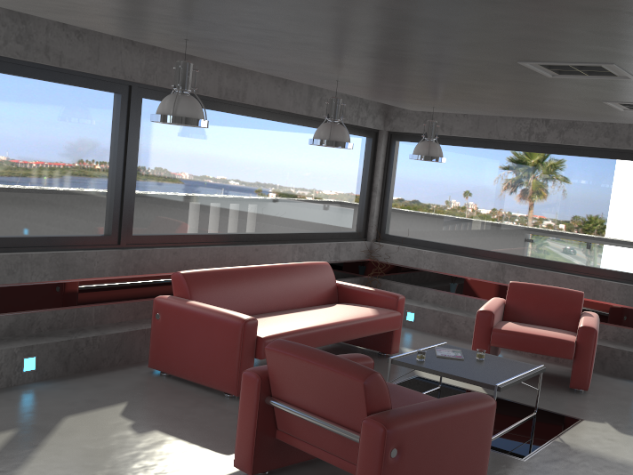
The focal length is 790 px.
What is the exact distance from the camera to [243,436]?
4.70 m

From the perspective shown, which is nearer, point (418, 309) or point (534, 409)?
point (534, 409)

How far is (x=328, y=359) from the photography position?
427 centimetres

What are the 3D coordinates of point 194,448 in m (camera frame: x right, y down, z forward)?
(-0.80, 1.38, 5.13)

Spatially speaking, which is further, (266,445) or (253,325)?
(253,325)

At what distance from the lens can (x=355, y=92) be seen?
7.62 meters

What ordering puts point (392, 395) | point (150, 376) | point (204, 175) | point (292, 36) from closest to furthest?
point (292, 36) → point (392, 395) → point (150, 376) → point (204, 175)

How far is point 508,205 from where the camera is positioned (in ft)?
31.9

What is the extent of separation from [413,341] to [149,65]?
4.29m

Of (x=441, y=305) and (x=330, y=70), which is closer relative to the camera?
(x=330, y=70)

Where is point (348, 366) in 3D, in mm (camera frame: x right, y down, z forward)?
(173, 685, 4175)

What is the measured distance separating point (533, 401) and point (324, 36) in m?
4.12

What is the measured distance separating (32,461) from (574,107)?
5043 millimetres

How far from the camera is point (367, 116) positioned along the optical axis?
1014 centimetres

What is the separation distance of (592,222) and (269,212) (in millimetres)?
3755

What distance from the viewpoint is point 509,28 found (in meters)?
3.69

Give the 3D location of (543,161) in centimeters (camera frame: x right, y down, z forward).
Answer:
(273, -91, 944)

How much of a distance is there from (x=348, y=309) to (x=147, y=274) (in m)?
1.98

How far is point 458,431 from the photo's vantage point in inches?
171

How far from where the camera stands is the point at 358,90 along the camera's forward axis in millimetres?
7411

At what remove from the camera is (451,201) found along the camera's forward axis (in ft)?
33.3

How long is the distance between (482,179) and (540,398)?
350 centimetres

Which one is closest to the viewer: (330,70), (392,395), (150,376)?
(392,395)
